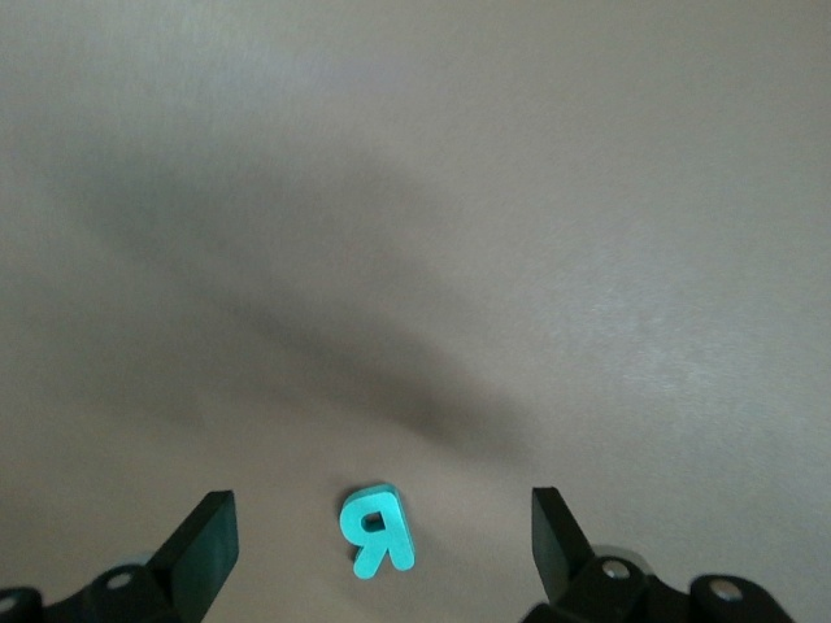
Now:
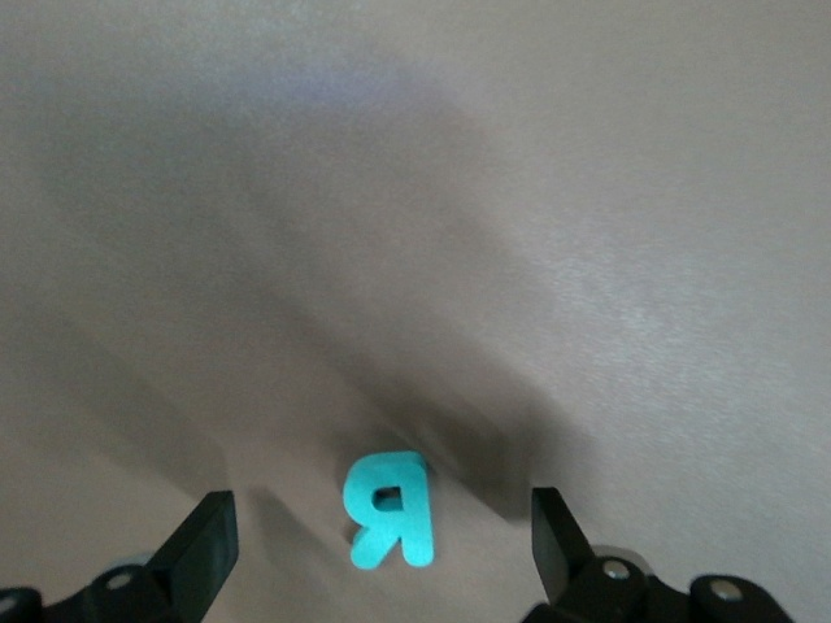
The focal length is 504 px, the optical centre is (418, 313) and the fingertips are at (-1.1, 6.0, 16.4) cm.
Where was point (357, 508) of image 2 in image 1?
[352, 532]
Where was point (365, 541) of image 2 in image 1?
[362, 557]
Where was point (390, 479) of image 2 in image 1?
[374, 506]
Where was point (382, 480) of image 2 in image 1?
[368, 508]
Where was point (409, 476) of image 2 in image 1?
[387, 503]
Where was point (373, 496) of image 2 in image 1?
[362, 521]
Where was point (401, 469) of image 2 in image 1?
[382, 498]
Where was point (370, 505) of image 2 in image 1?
[361, 528]
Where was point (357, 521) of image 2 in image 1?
[353, 542]
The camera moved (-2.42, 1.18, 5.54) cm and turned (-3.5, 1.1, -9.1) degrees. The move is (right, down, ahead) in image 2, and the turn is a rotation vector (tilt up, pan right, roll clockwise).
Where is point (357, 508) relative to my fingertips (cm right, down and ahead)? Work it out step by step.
Same point in image 1: (352, 532)
Lens distortion: small
With the camera's turn undone = (352, 532) rotated by (3.5, -1.1, 9.1) degrees = (313, 484)
Parallax in x = 313 - 357 = -44 px
Pixels from centre = 313 - 418 = -105 px
Depth = (focal length * move right - pixels from centre * move ahead) / parallax = (504 * (-2.42) - (-105) * 5.54) / (-44) = (-1219.68 - (-581.7)) / (-44) = -637.98 / (-44) = 14.5 cm
Right of the camera = (x - centre x) * depth / focal length = (357 - 418) * 14.5 / 504 = -1.8 cm
Down from the camera = (y - centre y) * depth / focal length = (508 - 313) * 14.5 / 504 = 5.6 cm
Offset = (right, down, depth) - fingertips = (-1.8, 5.6, 14.5) - (-1.1, 6.0, 16.4) = (-0.7, -0.4, -1.9) cm
Would closing now pinch that exact spot? yes
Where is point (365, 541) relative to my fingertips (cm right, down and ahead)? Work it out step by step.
Same point in image 1: (362, 557)
Lens distortion: small
With the camera's turn undone = (362, 557) rotated by (3.5, -1.1, 9.1) degrees = (319, 509)
Parallax in x = 319 - 365 = -46 px
Pixels from centre = 319 - 418 = -99 px
Depth = (focal length * move right - pixels from centre * move ahead) / parallax = (504 * (-2.42) - (-99) * 5.54) / (-46) = (-1219.68 - (-548.46)) / (-46) = -671.22 / (-46) = 14.6 cm
Right of the camera = (x - centre x) * depth / focal length = (365 - 418) * 14.6 / 504 = -1.5 cm
Down from the camera = (y - centre y) * depth / focal length = (541 - 313) * 14.6 / 504 = 6.6 cm
Offset = (right, down, depth) - fingertips = (-1.5, 6.6, 14.6) - (-1.1, 6.0, 16.4) = (-0.4, 0.6, -1.8) cm
Would closing now pinch that exact spot? yes
